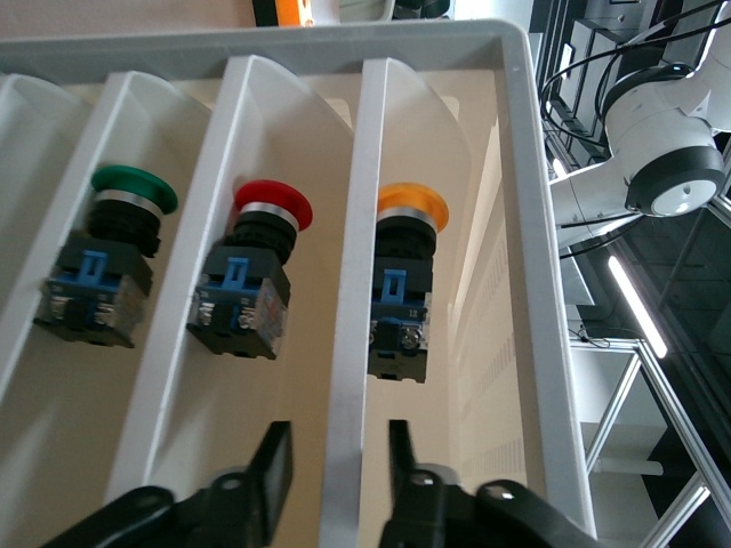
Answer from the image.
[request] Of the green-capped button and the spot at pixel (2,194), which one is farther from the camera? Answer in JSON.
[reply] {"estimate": "spot at pixel (2,194)"}
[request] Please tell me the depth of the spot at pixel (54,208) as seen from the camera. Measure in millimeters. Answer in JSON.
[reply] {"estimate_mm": 189}
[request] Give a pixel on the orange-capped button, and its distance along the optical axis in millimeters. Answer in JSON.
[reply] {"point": [401, 290], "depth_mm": 164}
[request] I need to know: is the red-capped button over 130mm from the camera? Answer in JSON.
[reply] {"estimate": true}
